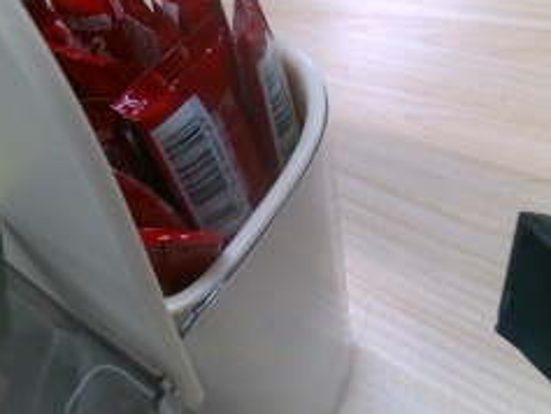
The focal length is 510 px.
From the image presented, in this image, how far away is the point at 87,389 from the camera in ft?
0.36

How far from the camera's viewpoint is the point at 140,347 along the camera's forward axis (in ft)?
0.28

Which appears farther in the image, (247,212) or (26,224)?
(247,212)

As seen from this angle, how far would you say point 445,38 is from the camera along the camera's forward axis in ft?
1.07

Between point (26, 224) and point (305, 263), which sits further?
point (305, 263)

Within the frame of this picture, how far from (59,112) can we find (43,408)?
0.297ft

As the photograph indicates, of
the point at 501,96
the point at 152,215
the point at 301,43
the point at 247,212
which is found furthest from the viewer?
the point at 301,43

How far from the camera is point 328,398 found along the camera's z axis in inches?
7.25

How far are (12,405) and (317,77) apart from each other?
0.10m

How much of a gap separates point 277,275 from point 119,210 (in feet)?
0.17

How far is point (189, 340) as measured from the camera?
8.2 centimetres

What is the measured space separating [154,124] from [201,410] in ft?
0.18

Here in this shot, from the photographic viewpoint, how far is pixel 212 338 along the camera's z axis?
0.292 ft

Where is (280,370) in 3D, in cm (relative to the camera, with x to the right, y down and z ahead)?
(0.1, 4.1, 12.7)

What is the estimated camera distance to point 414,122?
0.941 ft

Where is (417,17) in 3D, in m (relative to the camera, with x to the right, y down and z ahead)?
(0.092, -0.125, 0.344)

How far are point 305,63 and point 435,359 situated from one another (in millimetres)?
142

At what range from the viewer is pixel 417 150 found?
0.900 ft

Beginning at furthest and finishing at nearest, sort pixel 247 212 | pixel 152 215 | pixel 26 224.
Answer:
pixel 247 212 > pixel 152 215 > pixel 26 224

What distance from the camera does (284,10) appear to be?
383mm

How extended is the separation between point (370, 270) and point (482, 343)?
0.05m

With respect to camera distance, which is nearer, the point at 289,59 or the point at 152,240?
the point at 152,240

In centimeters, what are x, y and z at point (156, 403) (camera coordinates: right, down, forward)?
(-2.0, 3.3, 8.5)
